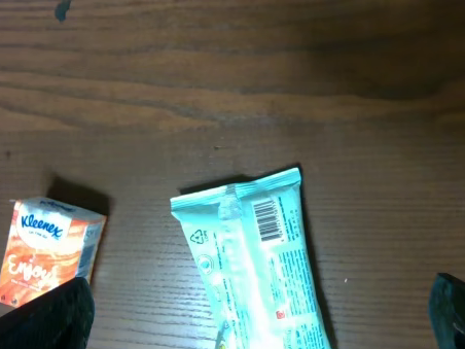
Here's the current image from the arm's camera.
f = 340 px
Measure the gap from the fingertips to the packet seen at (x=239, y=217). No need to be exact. 11cm
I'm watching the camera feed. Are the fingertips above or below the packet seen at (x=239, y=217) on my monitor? Below
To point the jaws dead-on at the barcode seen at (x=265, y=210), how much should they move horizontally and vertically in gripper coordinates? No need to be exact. Right 1cm / down 3cm
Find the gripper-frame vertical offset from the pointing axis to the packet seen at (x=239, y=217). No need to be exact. Down 3cm
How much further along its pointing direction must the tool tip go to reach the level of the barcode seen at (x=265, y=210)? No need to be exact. 11cm
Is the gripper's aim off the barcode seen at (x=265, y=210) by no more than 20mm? No
